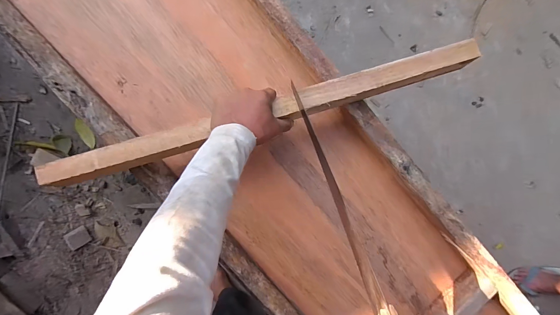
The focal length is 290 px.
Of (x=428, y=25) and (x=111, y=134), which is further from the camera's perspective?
(x=428, y=25)

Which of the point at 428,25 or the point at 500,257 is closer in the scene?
the point at 428,25

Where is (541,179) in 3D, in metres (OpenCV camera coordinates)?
(1.102, 0.092, 1.216)

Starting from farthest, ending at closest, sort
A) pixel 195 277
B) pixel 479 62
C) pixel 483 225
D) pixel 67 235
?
pixel 483 225, pixel 479 62, pixel 67 235, pixel 195 277

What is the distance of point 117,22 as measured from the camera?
55.0cm

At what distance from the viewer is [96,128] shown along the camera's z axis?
1.658 feet

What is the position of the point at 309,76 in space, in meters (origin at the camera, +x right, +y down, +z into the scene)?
(0.060, -0.162, 0.576)

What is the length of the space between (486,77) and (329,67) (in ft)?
3.070

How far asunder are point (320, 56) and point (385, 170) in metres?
0.273

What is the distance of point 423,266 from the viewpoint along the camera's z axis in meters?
0.638

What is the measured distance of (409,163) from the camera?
1.843 feet

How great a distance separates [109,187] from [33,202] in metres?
0.216

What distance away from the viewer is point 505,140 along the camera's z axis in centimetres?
120.4

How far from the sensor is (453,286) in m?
0.637

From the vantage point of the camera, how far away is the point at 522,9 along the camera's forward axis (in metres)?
1.129

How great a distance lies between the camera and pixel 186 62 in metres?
0.571

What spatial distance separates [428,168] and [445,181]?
0.407 ft

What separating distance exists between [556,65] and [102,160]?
163.0cm

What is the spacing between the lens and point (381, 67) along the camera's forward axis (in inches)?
19.32

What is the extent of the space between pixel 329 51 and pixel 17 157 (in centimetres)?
110.5

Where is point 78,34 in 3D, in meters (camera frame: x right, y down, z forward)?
(-0.380, -0.232, 0.544)

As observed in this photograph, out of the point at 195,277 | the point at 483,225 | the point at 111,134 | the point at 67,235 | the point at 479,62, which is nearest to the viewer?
the point at 195,277

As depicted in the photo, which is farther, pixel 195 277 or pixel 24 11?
pixel 24 11
